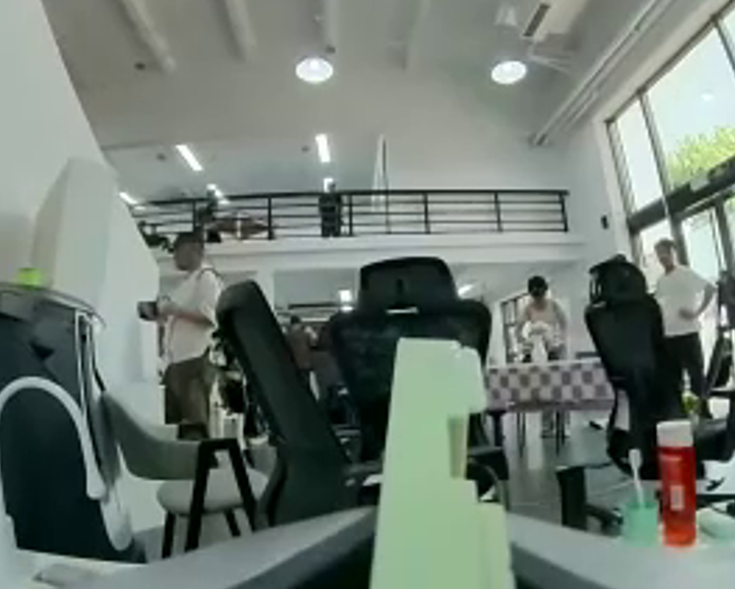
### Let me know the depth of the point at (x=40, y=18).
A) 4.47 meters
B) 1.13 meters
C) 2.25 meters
C) 2.25 meters

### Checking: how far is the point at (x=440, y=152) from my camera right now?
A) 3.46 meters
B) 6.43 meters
B) 6.43 meters

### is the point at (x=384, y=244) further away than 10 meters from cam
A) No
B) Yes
A) No

